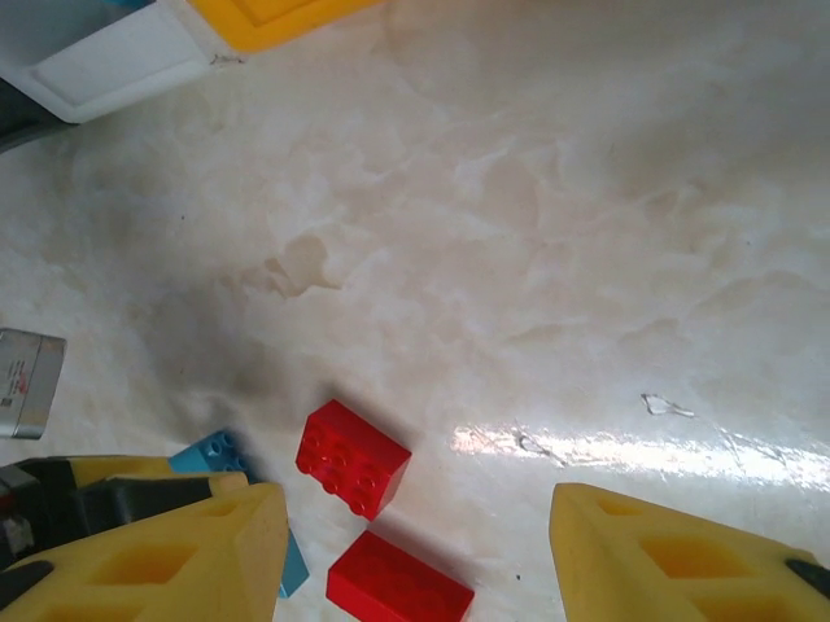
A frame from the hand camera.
Q: After swapping the positions of the small square blue brick seen at (x=214, y=454) and the small red studded plastic brick seen at (x=358, y=465) in an editor, which side of the small square blue brick seen at (x=214, y=454) is the small red studded plastic brick seen at (x=358, y=465) on, left or right?
A: left
Q: If the small square blue brick seen at (x=214, y=454) were moved slightly leftward in the frame, would it get farther from the small red studded plastic brick seen at (x=358, y=465) in the image?
A: yes
